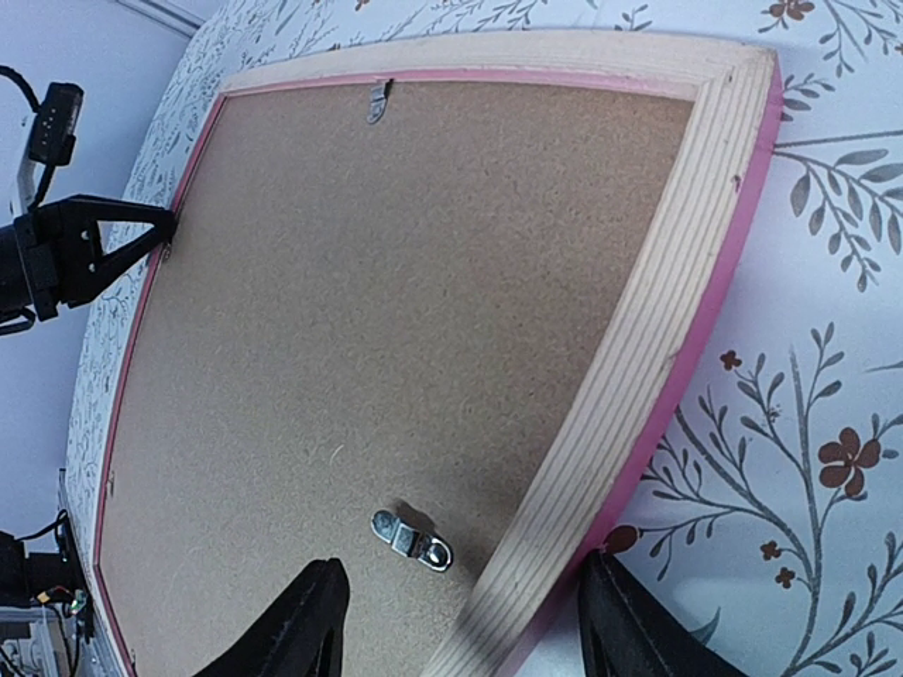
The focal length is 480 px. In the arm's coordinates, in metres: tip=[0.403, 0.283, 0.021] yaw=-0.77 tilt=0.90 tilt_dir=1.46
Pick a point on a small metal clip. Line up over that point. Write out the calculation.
Small metal clip: pixel (428, 549)
Spot straight below the gripper: (473, 577)
Gap right in the image ≈ -0.019 m
Gap up in the image ≈ 0.004 m
Image right, in the arm's axes = (cos(yaw), sin(yaw)) = (cos(-0.77), sin(-0.77)) = (0.718, -0.696)
Image up, in the arm's axes = (-sin(yaw), cos(yaw)) = (0.696, 0.718)
Move = gap right * image right + gap up * image up = -0.019 * (0.718, -0.696) + 0.004 * (0.696, 0.718) = (-0.011, 0.016) m
Goal = tip + move = (0.403, 0.283) + (-0.011, 0.016) = (0.392, 0.299) m
Distance to move = sqrt((-0.011)^2 + 0.016^2) = 0.019 m
Lined up already (within 0.02 m)? 0.019 < 0.02, so yes
